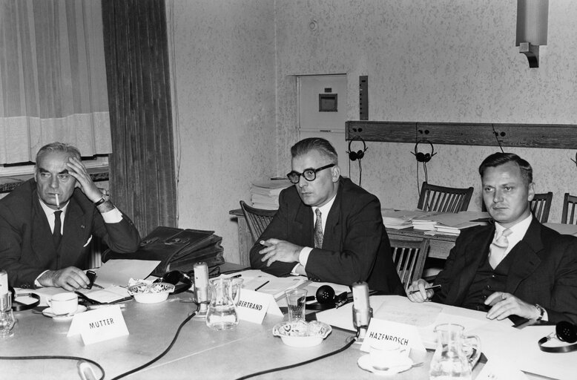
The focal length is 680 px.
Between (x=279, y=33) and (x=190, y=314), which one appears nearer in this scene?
(x=190, y=314)

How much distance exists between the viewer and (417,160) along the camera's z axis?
5.37 meters

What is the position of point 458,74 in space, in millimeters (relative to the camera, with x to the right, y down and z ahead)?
(1278, -866, 5102)

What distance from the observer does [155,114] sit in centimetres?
487

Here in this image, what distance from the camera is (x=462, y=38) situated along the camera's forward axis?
5051 millimetres

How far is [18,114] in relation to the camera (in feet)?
13.9

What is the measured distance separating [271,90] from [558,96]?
96.6 inches

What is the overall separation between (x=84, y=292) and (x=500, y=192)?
1636mm

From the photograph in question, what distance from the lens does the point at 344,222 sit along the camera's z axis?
3082 mm

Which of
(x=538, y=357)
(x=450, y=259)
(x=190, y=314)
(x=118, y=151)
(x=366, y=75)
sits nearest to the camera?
(x=538, y=357)

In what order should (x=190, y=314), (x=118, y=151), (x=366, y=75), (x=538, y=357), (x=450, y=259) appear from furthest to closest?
(x=366, y=75) > (x=118, y=151) > (x=450, y=259) > (x=190, y=314) > (x=538, y=357)

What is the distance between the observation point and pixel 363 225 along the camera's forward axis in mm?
2990

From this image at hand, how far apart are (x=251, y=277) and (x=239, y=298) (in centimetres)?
50

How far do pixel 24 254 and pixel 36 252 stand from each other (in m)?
0.05

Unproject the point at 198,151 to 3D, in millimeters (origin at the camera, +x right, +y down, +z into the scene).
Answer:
(-712, -302, 5371)

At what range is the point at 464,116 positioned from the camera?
5113 millimetres

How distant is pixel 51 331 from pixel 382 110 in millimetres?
3848

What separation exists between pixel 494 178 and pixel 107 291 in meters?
1.54

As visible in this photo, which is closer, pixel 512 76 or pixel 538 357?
pixel 538 357

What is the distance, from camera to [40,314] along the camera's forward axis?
7.78 feet

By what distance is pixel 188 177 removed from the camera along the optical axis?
17.4ft

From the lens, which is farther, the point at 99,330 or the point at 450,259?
the point at 450,259

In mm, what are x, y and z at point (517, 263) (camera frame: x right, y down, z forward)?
(836, 270, 2482)
